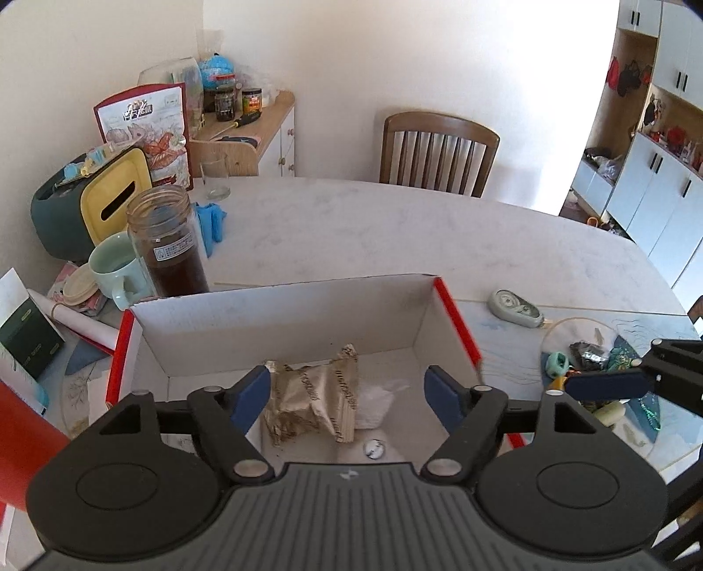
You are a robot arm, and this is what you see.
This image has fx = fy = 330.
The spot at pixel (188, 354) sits 285 millimetres from the camera.
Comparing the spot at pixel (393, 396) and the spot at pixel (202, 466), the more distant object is the spot at pixel (393, 396).
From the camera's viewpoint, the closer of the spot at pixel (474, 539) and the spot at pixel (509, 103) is the spot at pixel (474, 539).
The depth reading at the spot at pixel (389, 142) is 1056 millimetres.
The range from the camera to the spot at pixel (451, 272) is 456 millimetres.
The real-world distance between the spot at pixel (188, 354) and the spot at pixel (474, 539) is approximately 303 millimetres.
